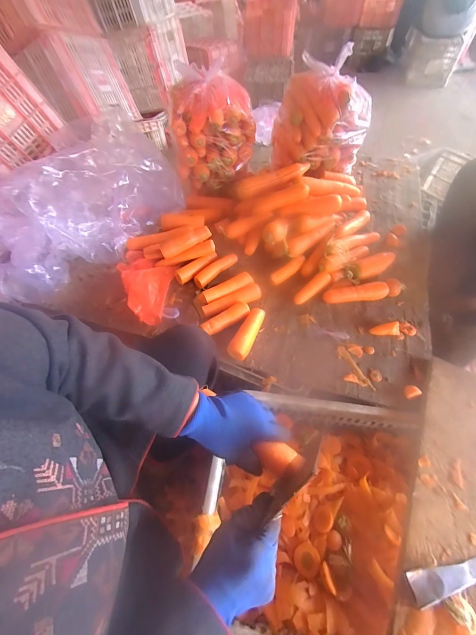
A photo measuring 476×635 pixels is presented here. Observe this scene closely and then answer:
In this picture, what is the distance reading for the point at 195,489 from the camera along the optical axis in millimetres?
680

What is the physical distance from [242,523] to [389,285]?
1.944 feet

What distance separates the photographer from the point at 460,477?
43.7cm

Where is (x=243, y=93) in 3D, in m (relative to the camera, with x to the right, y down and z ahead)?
(0.016, -0.645, 0.780)

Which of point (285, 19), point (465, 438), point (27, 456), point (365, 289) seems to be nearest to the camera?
point (27, 456)

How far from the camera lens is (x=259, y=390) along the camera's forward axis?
1.893 ft

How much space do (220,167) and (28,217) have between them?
0.544 m

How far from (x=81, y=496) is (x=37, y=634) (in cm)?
8.1

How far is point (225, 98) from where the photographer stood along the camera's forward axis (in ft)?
2.400

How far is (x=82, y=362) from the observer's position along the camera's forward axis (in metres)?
0.315

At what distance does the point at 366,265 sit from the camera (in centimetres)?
69.1

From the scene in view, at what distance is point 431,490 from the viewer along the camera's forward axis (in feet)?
1.423

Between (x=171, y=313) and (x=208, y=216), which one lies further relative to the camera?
(x=208, y=216)

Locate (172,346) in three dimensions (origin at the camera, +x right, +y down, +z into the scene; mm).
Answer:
(-120, 53, 493)

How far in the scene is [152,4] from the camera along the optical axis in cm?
106.5

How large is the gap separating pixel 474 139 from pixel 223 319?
5.682 feet

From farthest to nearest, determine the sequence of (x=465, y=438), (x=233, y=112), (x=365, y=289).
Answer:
(x=233, y=112) → (x=365, y=289) → (x=465, y=438)

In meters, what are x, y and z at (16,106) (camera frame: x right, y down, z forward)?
(-0.630, -0.599, 0.768)

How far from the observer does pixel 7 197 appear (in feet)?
2.133

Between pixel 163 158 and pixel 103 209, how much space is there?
23.3 centimetres

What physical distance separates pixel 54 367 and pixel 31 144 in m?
0.922

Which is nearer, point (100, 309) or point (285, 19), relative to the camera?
point (100, 309)

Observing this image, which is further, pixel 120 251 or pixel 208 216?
pixel 208 216
